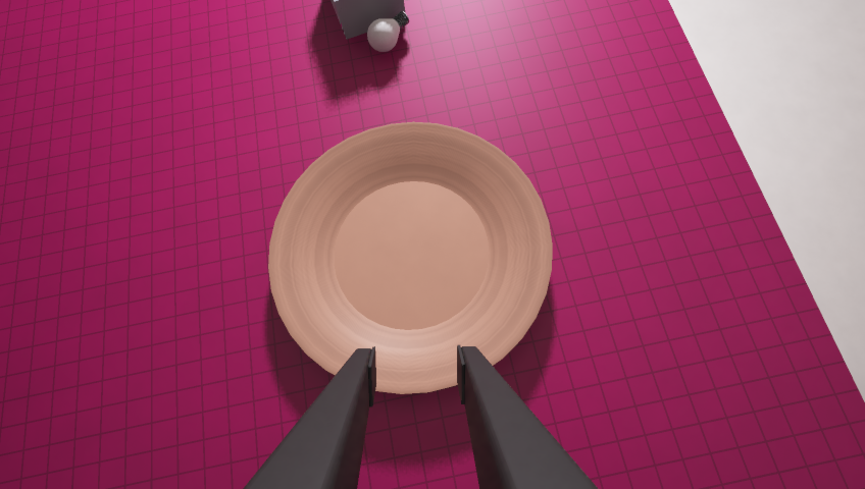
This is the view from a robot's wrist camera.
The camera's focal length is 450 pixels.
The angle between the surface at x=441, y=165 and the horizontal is 21°.
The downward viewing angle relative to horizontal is 71°.
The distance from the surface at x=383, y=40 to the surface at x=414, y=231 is 0.201 m.
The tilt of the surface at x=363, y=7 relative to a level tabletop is 90°.
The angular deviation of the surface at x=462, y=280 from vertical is 90°.
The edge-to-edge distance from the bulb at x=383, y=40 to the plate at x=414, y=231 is 0.096 m.
